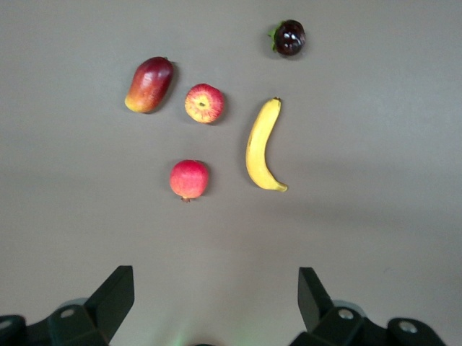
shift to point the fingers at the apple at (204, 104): left by 4.4 cm and up by 16.4 cm
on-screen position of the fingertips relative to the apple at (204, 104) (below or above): below
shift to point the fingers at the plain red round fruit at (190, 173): left by 7.4 cm and up by 3.4 cm
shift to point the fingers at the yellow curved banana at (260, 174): right by 6.6 cm and up by 2.9 cm
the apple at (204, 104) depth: 51.9 cm
